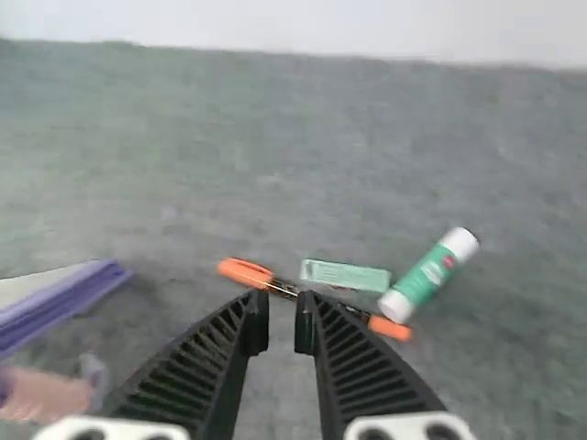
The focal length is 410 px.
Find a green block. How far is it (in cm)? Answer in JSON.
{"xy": [345, 273], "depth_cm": 29.4}
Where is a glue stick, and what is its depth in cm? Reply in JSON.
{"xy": [427, 275], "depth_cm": 28.3}
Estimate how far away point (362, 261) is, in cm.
31.0
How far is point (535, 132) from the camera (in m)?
0.362
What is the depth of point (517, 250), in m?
0.306
